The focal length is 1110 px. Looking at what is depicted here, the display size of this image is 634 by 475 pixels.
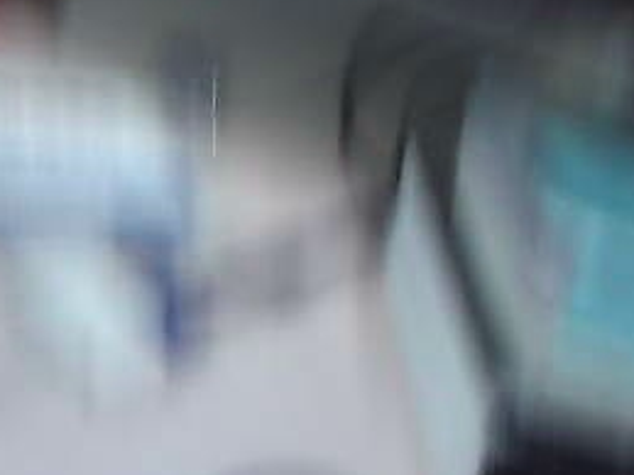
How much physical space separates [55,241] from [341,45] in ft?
0.79

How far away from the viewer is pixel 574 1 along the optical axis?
457 millimetres

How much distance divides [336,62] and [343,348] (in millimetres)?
194

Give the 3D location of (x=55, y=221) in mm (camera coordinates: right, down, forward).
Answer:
(-123, -7, 513)

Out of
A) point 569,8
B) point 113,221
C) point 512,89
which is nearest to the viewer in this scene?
point 569,8

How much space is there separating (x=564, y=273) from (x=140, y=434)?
18.7 cm

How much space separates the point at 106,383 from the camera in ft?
1.46

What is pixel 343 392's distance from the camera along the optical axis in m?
0.53

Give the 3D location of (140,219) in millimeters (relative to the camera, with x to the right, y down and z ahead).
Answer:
(-87, -9, 545)

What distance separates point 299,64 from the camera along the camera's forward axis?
0.67 m

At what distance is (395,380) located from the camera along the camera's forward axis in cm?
55.2

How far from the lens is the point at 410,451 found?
0.51 m

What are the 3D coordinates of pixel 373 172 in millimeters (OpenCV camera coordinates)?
(35, -40, 691)

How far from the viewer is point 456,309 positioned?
52.4 cm

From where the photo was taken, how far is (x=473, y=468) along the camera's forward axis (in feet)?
1.49

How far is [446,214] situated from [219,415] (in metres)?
0.20

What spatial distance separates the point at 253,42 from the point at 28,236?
8.94 inches

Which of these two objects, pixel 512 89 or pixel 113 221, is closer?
pixel 113 221

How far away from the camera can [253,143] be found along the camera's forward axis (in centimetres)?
69.3

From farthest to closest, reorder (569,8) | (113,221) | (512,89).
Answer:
1. (512,89)
2. (113,221)
3. (569,8)

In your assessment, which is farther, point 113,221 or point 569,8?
point 113,221

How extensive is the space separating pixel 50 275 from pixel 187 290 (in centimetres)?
7.3
